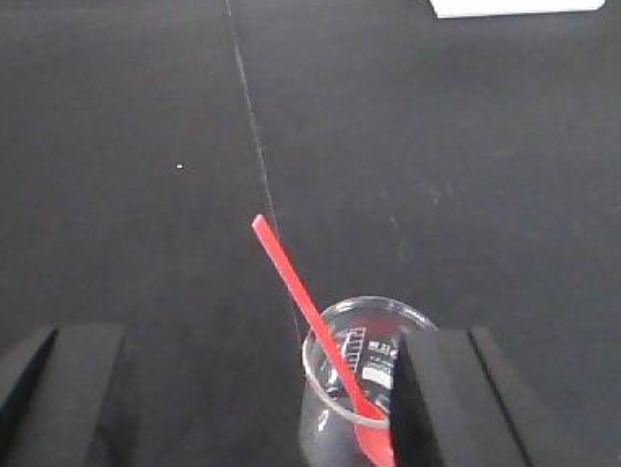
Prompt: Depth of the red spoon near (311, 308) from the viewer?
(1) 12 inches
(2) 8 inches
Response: (1) 12 inches

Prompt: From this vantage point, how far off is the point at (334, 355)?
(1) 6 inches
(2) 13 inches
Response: (2) 13 inches

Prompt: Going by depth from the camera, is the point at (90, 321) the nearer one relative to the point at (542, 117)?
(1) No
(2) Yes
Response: (2) Yes

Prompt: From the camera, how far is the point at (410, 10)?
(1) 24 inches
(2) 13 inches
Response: (1) 24 inches

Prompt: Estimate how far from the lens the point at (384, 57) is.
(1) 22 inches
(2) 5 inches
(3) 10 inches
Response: (1) 22 inches

